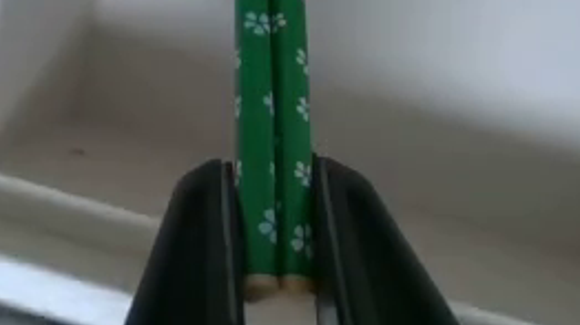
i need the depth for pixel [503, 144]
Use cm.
around 42.1 centimeters
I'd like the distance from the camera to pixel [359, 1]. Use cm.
around 41.0 centimeters
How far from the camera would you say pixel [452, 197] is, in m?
around 0.428 meters
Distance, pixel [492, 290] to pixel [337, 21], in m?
around 0.171 meters
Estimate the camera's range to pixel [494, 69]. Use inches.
around 16.3 inches
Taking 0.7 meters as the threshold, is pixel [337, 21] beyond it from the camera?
no
